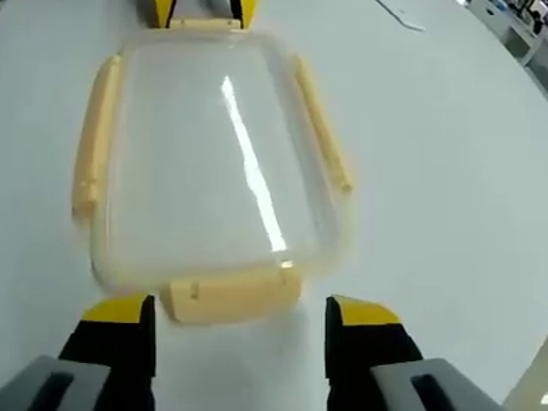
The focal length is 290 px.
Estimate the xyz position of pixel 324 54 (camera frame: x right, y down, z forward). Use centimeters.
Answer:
(5.1, -14.0, 24.4)

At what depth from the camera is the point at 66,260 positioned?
119 millimetres

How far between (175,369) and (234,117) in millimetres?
152

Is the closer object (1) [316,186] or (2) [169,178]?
(2) [169,178]

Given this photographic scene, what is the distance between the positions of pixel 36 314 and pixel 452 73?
489mm

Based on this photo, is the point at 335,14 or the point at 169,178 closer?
the point at 169,178

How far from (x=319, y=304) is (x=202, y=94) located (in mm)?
153

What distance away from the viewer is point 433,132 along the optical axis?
23.7 centimetres

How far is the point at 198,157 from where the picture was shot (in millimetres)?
163

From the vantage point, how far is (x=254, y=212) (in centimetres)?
15.8

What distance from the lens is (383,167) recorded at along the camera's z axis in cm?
19.9

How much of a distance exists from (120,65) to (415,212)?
234mm

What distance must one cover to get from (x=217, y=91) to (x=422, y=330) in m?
0.211

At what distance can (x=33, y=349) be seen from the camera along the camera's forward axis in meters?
0.094

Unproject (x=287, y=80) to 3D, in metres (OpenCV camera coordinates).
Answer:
(0.012, -0.097, 0.212)

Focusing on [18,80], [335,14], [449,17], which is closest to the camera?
[18,80]

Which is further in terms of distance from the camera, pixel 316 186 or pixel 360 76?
pixel 360 76

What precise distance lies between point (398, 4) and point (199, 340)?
0.563m

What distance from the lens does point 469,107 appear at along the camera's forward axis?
11.29 inches

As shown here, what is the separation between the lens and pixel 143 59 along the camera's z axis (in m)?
0.185

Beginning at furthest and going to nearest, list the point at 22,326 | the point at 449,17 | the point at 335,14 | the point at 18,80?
the point at 449,17 > the point at 335,14 > the point at 18,80 > the point at 22,326

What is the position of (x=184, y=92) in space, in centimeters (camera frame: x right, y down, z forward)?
(-6.0, -7.7, 18.1)

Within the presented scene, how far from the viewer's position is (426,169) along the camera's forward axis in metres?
0.211
